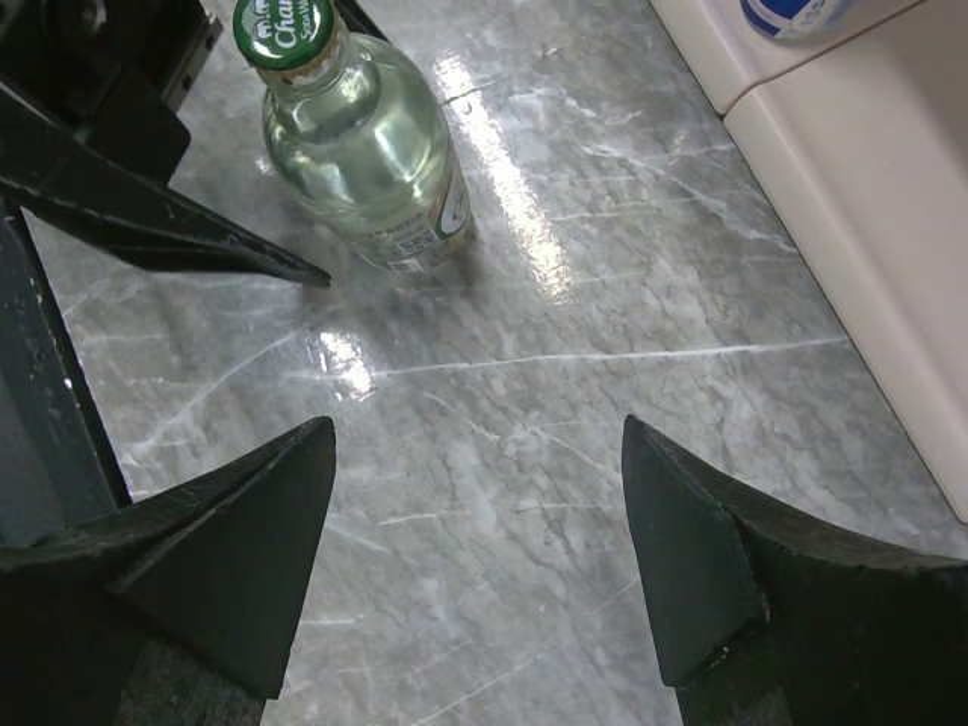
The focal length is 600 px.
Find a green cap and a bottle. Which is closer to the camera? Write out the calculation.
Green cap: at (280, 34), depth ≈ 15.1 cm
Bottle: at (354, 124), depth ≈ 18.3 cm
Depths: 15.1 < 18.3
Closer to the camera: green cap
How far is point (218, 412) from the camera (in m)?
0.319
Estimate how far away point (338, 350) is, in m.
0.316
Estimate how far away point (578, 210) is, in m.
0.313
